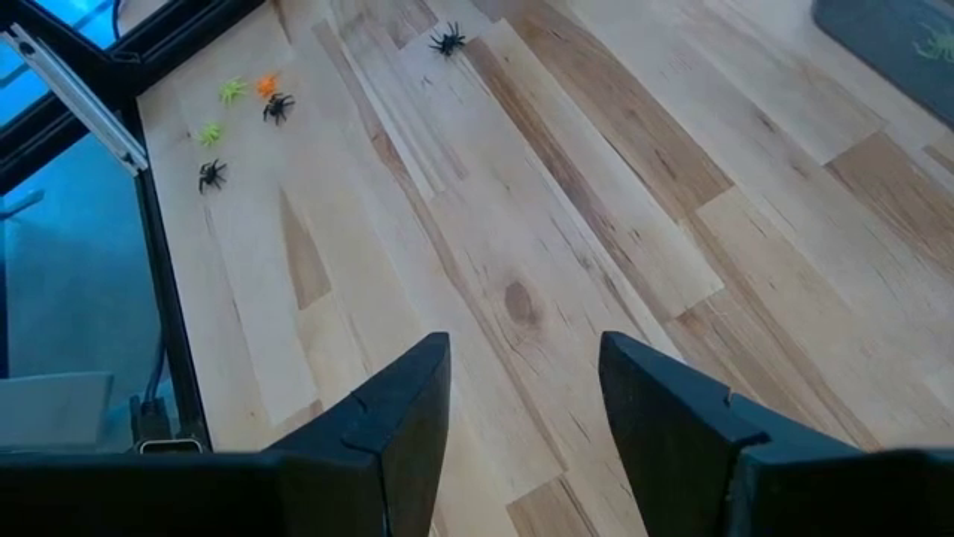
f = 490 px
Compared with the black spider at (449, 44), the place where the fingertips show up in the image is lower.
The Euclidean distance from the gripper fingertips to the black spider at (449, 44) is 37.0 centimetres.
